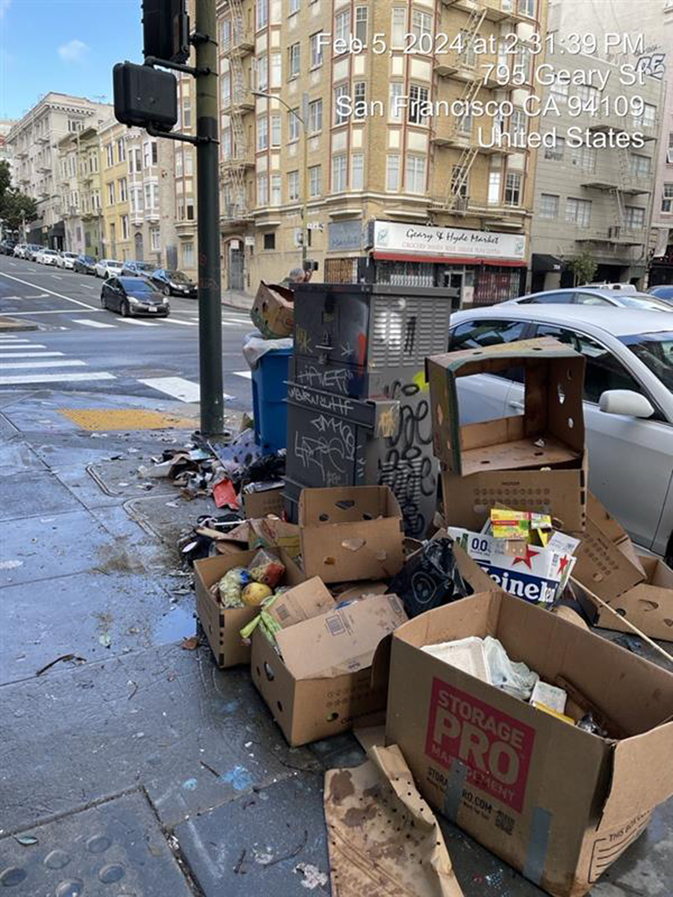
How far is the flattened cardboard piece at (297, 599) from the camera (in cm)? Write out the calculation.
Endpoints: (272, 618), (329, 590)
Real size: about 28.0 cm
Apparent size = sqrt((329 - 272)^2 + (618 - 590)^2) = 64 px
Focal length: about 660 px
Distance = focal length * real size / apparent size = 660 * 28.0 / 64 = 288.8 cm
